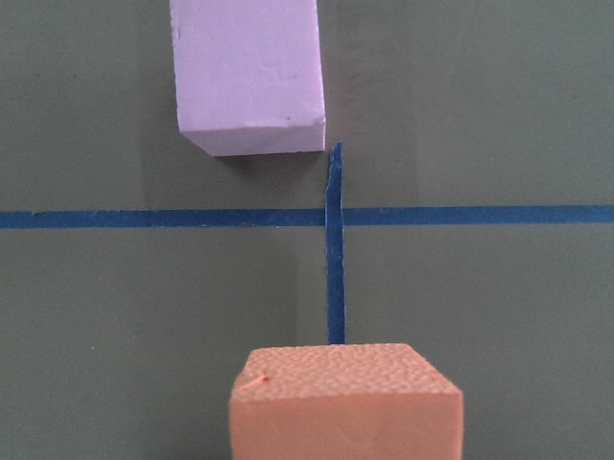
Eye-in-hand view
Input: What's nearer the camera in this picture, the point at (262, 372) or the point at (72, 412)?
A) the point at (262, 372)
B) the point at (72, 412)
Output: A
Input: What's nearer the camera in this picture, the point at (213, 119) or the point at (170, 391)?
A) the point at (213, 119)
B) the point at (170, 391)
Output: A
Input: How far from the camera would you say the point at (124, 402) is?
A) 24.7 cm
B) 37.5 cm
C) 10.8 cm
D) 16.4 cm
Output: A
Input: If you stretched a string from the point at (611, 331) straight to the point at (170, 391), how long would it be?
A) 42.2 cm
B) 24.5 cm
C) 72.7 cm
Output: B
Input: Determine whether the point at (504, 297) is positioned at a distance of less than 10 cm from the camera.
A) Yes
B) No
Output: B
